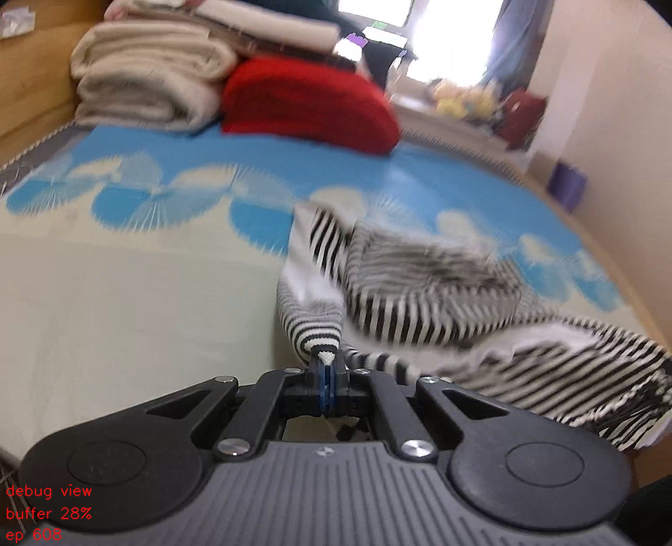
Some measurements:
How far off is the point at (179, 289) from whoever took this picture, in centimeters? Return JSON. {"value_cm": 39.7}
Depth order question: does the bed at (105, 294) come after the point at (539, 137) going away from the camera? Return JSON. {"value": false}
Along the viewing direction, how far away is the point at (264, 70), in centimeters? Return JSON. {"value_cm": 72.5}
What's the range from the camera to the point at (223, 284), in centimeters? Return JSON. {"value_cm": 42.4}
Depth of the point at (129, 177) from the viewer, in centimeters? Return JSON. {"value_cm": 57.5}
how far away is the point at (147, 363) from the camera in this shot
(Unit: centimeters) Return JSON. {"value_cm": 30.7}
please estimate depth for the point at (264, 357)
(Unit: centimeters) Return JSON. {"value_cm": 35.8}
